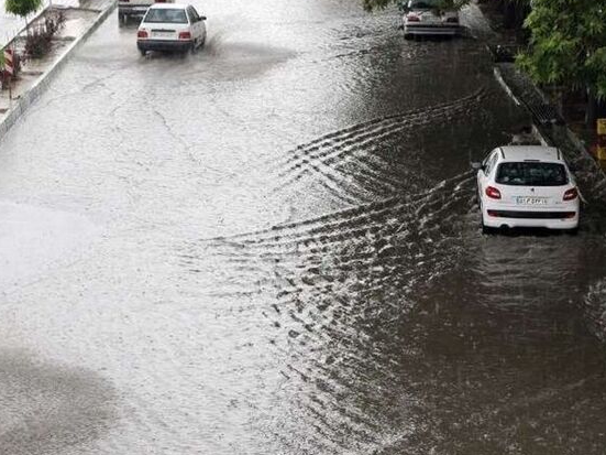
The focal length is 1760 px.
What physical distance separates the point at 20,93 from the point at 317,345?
61.9 feet

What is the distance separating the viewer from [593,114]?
3423 centimetres

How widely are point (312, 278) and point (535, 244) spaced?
3918mm

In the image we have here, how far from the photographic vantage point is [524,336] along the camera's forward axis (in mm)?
20999

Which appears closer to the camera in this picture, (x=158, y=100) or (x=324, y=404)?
(x=324, y=404)

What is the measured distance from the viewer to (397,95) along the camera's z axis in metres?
38.5

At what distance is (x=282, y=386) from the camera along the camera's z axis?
19234 mm

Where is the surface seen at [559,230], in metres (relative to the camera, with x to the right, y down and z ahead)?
(3.84, 0.05, 26.29)

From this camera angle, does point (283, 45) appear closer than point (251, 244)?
No

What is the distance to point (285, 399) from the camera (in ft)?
61.6

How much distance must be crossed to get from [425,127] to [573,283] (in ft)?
38.6

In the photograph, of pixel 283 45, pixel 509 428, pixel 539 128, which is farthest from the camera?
pixel 283 45

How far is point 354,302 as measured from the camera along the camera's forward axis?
2253 centimetres

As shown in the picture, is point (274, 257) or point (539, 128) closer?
point (274, 257)

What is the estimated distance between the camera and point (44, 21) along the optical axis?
47754 millimetres

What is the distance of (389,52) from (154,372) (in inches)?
1015

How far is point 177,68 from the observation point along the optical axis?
1666 inches

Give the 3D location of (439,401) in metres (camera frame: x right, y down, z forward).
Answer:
(1.44, 1.84, 18.58)

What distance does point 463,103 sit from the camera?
124 ft

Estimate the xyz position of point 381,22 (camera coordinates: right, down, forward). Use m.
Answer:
(2.20, -5.77, 49.75)

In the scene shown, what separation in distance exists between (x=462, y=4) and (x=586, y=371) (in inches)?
670

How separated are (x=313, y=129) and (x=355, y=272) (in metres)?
10.8

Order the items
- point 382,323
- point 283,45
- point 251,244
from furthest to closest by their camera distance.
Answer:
point 283,45 > point 251,244 > point 382,323
